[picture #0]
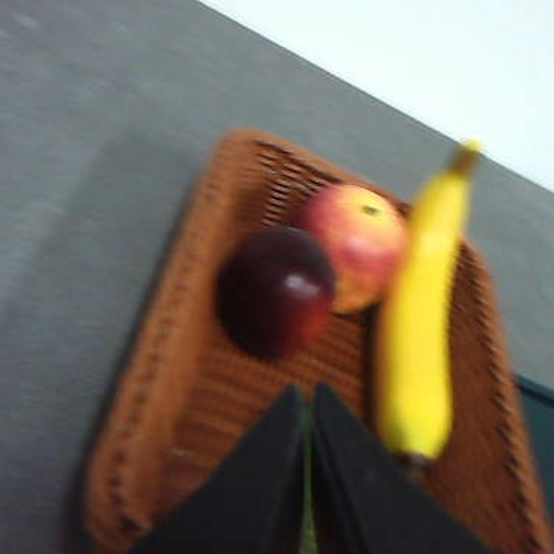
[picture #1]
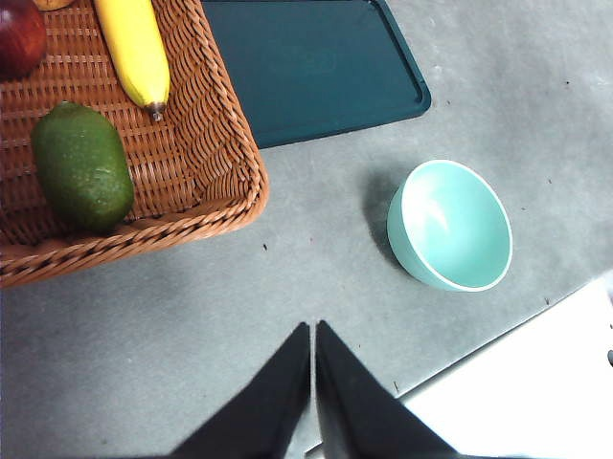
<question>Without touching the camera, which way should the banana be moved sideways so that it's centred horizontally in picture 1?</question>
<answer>Right.</answer>
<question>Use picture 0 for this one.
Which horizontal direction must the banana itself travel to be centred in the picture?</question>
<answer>Left.</answer>
